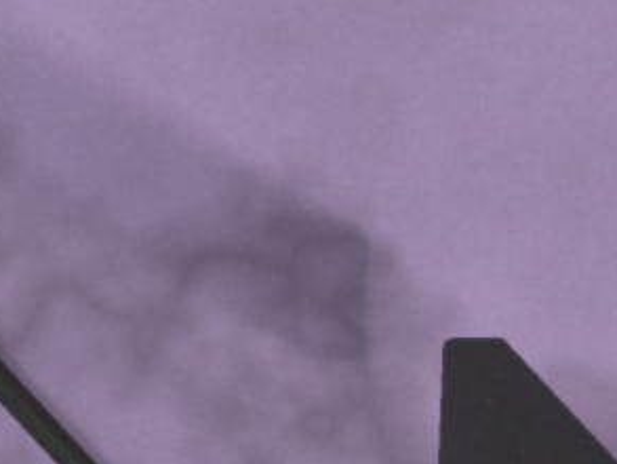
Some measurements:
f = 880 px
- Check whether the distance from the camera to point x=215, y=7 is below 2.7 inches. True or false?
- false
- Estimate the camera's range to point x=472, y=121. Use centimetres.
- The camera is 13.2 centimetres from point x=472, y=121.
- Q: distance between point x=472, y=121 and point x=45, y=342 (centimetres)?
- Best guess: 7.1 centimetres.
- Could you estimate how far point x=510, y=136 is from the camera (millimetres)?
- Looks like 134 millimetres.
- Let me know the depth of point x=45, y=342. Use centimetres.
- That's 13.0 centimetres.
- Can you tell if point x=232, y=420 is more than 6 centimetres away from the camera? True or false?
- true
